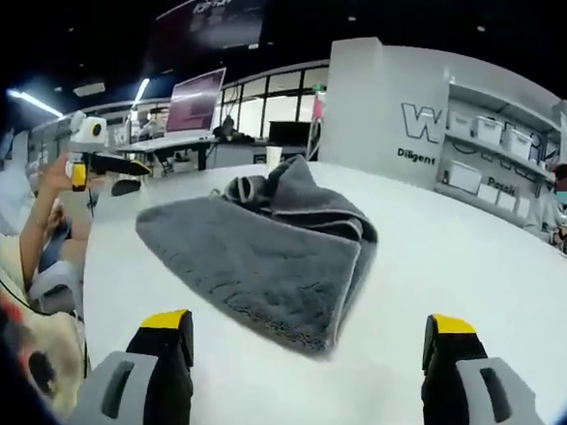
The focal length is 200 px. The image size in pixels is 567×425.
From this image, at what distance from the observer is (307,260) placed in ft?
0.723

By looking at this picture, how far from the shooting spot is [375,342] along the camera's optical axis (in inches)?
5.22

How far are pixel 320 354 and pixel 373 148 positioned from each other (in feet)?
8.999

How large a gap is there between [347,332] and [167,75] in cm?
597.7

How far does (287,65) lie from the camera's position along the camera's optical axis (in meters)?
3.264

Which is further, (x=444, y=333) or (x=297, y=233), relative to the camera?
(x=297, y=233)

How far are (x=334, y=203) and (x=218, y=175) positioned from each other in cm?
48.6

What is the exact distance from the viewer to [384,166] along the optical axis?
2411 mm

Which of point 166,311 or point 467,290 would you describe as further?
point 467,290

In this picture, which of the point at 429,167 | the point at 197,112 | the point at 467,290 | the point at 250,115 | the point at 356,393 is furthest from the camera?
the point at 250,115

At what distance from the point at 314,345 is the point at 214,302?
9.9 centimetres

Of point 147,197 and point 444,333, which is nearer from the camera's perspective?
point 444,333

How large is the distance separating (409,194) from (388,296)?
65.4cm

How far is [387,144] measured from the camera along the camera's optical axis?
231.0cm

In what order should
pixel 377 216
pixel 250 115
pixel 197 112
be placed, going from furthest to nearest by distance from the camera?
pixel 250 115 → pixel 197 112 → pixel 377 216

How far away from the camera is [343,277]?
0.193 metres

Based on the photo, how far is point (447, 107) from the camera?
130.9 cm

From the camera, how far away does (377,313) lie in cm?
16.4

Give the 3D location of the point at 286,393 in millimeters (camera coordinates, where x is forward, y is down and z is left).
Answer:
(94, 117, 1)

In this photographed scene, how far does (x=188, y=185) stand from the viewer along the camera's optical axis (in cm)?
55.0

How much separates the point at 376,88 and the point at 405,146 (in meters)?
0.878

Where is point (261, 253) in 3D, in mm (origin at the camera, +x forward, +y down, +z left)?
(230, 46, 25)

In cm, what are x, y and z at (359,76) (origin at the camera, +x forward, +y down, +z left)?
(221.4, -187.6, -98.3)
